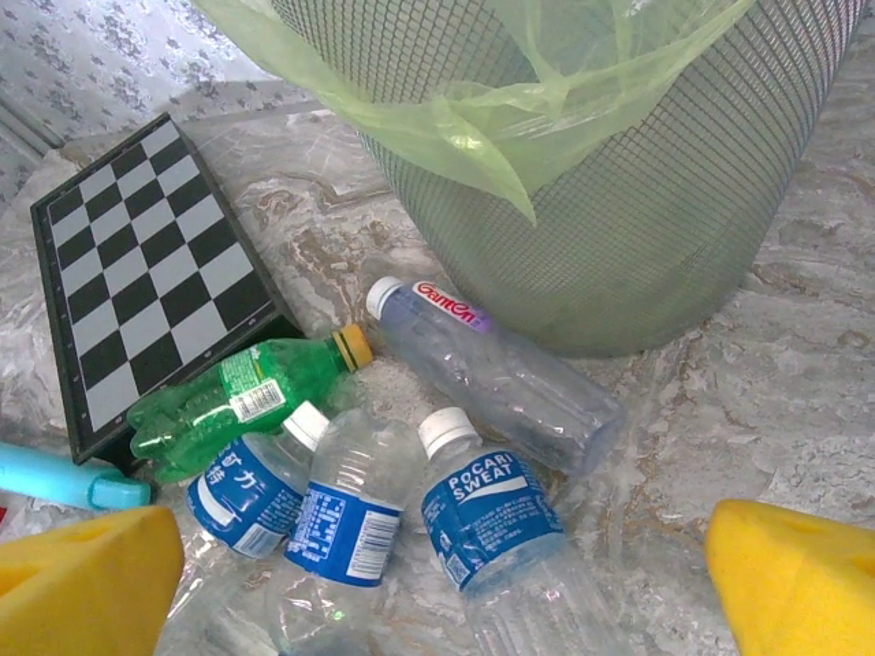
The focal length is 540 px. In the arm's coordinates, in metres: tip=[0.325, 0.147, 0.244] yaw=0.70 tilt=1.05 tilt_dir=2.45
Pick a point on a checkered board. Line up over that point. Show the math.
Checkered board: at (159, 287)
Going straight down, the gripper lands at: (574, 618)
Offset right in the image: about -0.298 m
Offset up in the image: about 0.253 m
Image right, in the arm's axes = (cos(yaw), sin(yaw)) = (cos(0.70), sin(0.70)) = (0.765, 0.644)
Image up, in the arm's axes = (-sin(yaw), cos(yaw)) = (-0.644, 0.765)
Move = offset right * image right + offset up * image up = -0.298 * (0.765, 0.644) + 0.253 * (-0.644, 0.765) = (-0.391, 0.002) m
New position = tip + move = (0.325, 0.147) + (-0.391, 0.002) = (-0.066, 0.149) m
Distance to move = sqrt((-0.391)^2 + 0.002^2) = 0.391 m
Already lined up (within 0.02 m)? 0.391 >= 0.02, so no
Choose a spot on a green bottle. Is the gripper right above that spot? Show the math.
Green bottle: at (186, 422)
Going straight down, the gripper lands at: (574, 618)
Offset right in the image: about -0.218 m
Offset up in the image: about 0.115 m
Image right, in the arm's axes = (cos(yaw), sin(yaw)) = (cos(0.70), sin(0.70)) = (0.765, 0.644)
Image up, in the arm's axes = (-sin(yaw), cos(yaw)) = (-0.644, 0.765)
Move = offset right * image right + offset up * image up = -0.218 * (0.765, 0.644) + 0.115 * (-0.644, 0.765) = (-0.241, -0.052) m
New position = tip + move = (0.325, 0.147) + (-0.241, -0.052) = (0.084, 0.095) m
Distance to move = sqrt((-0.241)^2 + (-0.052)^2) = 0.247 m
Lined up (within 0.02 m)? 0.247 >= 0.02, so no
